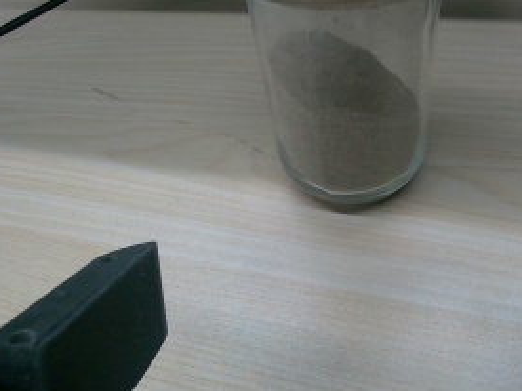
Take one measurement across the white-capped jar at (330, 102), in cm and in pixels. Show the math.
Real span ≈ 6.6 cm
Endpoints: (271, 102), (427, 102)
Apparent span = 427 - 271 = 156 px
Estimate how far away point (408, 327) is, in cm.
15.3
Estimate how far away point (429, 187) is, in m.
0.200
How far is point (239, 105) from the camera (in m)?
0.261
